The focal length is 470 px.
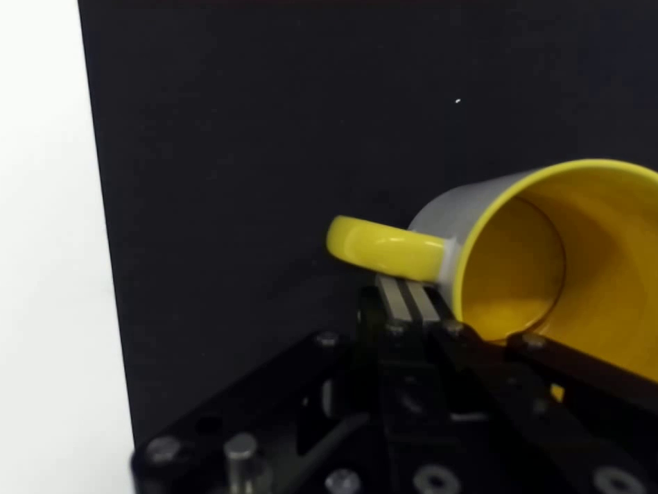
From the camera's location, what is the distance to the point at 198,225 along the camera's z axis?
23.5cm

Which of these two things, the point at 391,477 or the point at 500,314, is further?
the point at 500,314

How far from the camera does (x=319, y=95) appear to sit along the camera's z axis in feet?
0.76

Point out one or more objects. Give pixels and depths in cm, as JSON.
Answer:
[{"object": "mug", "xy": [637, 261], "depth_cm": 18.4}]

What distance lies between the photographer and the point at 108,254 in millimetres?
235

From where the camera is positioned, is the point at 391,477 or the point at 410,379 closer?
the point at 391,477

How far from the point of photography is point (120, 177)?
0.760 ft

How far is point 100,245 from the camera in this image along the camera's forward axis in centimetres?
23.5

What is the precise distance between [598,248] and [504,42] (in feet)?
0.35

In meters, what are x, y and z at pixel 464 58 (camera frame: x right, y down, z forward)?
(0.065, -0.091, 0.232)

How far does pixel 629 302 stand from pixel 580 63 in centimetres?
11.9

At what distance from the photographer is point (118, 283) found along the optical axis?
23.7cm

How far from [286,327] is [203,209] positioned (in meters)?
0.07

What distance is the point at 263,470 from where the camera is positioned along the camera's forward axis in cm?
8.8

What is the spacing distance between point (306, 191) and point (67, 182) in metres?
0.12

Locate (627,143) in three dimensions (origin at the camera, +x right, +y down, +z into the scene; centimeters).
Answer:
(14.5, -5.0, 23.9)

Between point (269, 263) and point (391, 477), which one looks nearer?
point (391, 477)

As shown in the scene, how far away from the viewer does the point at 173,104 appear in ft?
0.75
